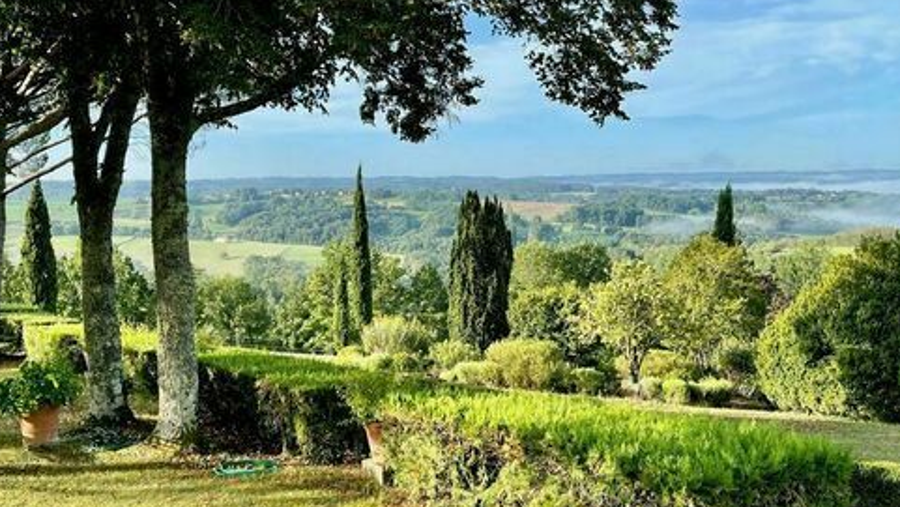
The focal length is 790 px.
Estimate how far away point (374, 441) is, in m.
7.410
